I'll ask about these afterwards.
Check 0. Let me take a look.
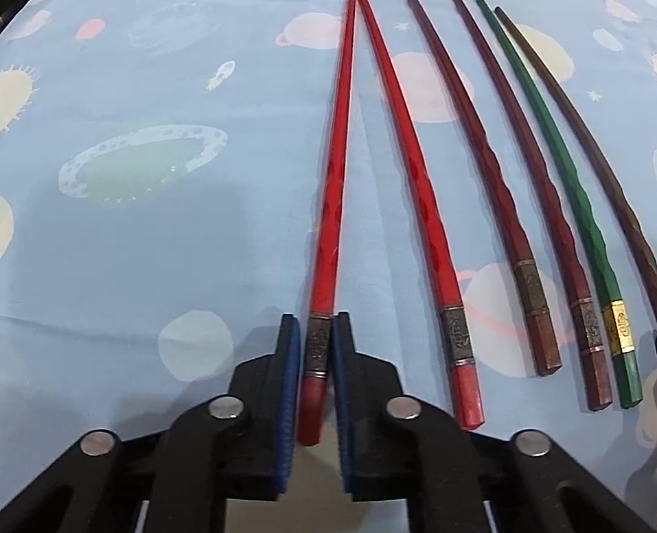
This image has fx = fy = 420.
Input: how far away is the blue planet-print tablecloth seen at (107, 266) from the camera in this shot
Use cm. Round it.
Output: approximately 14 cm
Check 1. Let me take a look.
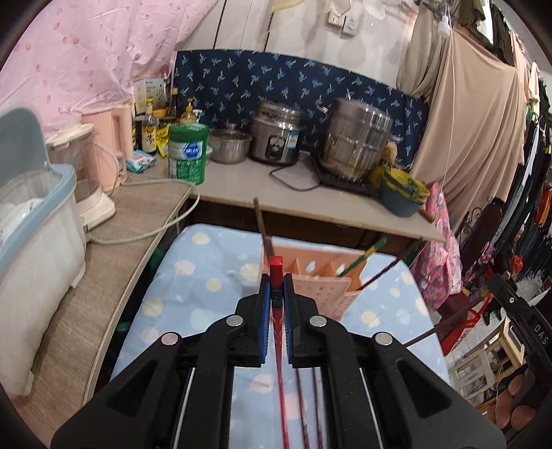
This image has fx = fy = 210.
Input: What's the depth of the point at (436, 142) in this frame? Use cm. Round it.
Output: approximately 89 cm
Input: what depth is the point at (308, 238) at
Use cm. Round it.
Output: approximately 85 cm
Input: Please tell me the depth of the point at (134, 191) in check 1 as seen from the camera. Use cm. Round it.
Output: approximately 51 cm
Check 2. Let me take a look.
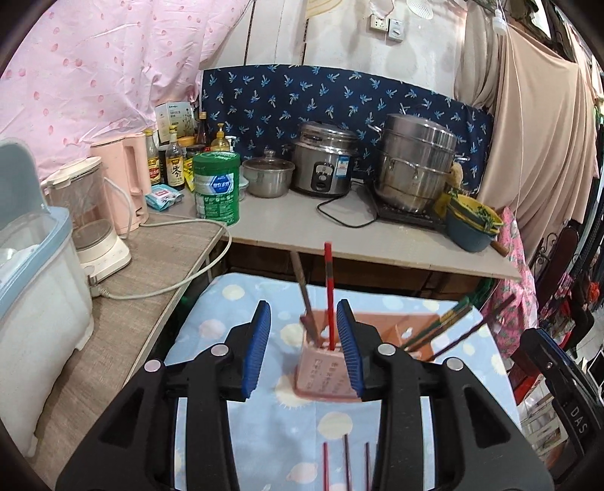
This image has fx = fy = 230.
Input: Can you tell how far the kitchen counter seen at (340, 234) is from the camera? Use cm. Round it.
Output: approximately 65 cm
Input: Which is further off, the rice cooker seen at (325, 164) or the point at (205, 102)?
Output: the point at (205, 102)
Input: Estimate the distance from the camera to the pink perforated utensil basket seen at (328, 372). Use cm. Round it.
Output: approximately 25 cm
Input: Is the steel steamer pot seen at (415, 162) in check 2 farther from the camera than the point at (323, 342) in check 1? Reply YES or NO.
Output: YES
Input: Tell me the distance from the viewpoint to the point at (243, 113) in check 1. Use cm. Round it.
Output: approximately 102 cm
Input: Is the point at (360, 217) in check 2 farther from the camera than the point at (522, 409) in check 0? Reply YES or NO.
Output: YES
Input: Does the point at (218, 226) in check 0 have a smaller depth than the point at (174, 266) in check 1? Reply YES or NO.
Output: YES
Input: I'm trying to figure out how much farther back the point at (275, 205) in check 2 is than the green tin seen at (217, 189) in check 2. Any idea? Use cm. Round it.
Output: approximately 22 cm
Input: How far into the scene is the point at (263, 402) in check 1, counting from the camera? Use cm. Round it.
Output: approximately 24 cm
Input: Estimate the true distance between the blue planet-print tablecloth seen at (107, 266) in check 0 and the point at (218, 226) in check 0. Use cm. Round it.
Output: approximately 4 cm
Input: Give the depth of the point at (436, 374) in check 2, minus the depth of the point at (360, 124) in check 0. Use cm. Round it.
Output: -11 cm
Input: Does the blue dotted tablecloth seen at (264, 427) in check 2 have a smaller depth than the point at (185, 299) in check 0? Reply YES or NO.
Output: NO
